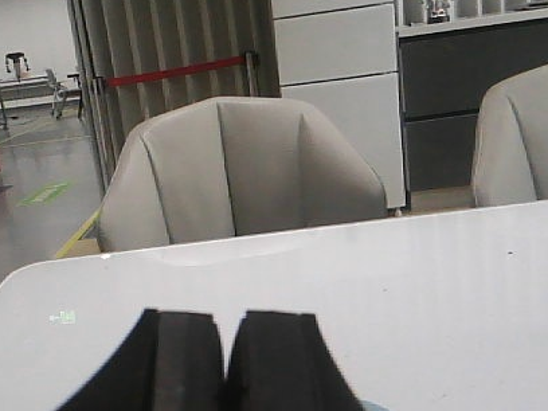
Assess if pixel (543, 360) is at a larger distance from the camera than pixel (215, 363). Yes.
Pixel (371, 320) or pixel (208, 372): which one is nearer the camera? pixel (208, 372)
Compute the depth of pixel (364, 257) in camera coordinates. In cm, please. Number only. 79.2
Relative to the camera, is pixel (321, 403) farther off than pixel (122, 218)? No.
I'm wondering how far pixel (215, 363) is from pixel (208, 372). In cm, please. Number only. 0.3
Give the 3D distance separating pixel (321, 403) and pixel (371, 320). In cm, please. Number only. 54.9
